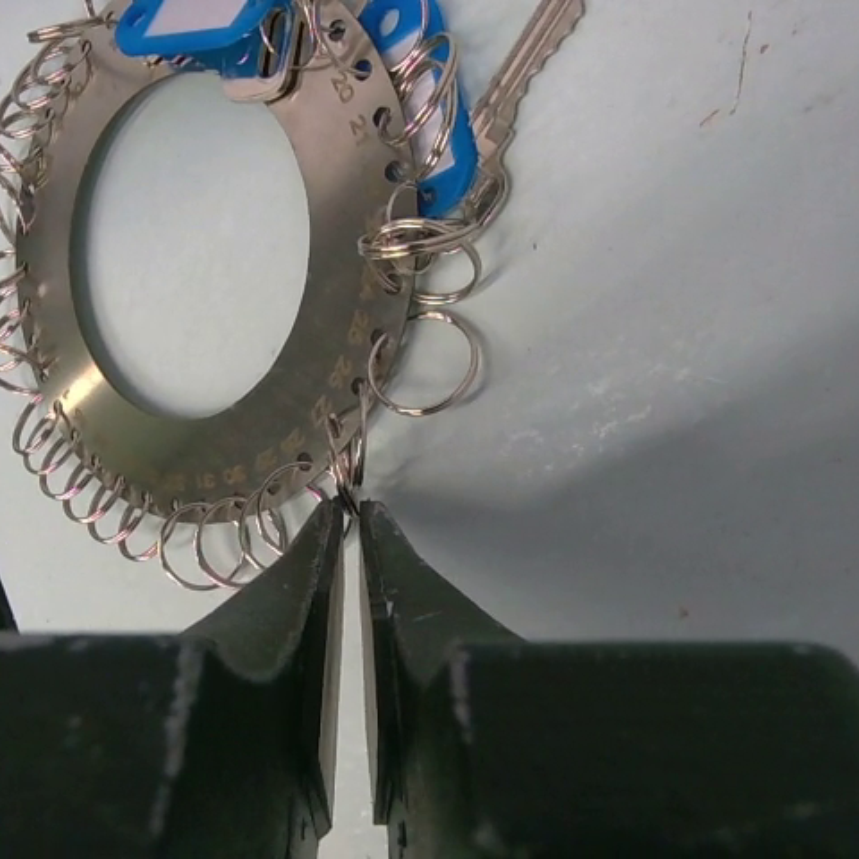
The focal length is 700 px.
Judging by the photo, are the gripper fingertips left of the small silver key seen at (494, 102) or right of it? Left.
Is the blue-tagged key seen at (398, 40) out of reach for the gripper fingertips if they can only go 20 centimeters in a straight line? Yes or no? No.
